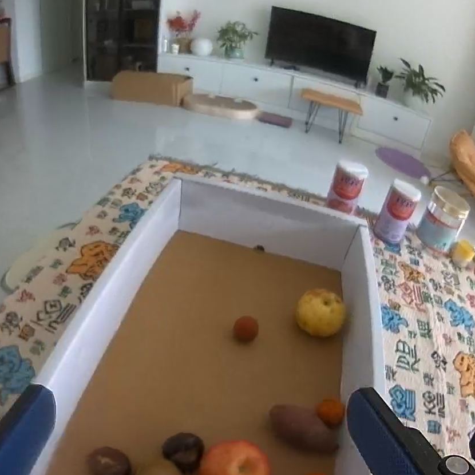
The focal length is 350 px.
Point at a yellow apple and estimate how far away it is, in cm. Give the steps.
Location: (320, 312)
Edges: (320, 288), (320, 337)
Size in the image = 337 - 288 = 49 px
Physical size ~ 6.4 cm
Distance from the camera = focal length * physical size / size in the image = 350 * 6.4 / 49 = 45.7 cm
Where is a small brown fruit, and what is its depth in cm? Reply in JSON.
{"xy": [245, 329], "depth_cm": 43.1}
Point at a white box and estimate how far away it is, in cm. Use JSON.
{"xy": [113, 274], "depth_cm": 37.3}
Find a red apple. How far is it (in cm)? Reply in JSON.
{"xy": [236, 471], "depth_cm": 28.0}
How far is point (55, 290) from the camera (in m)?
0.482
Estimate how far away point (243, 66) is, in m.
2.462
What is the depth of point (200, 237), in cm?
58.3
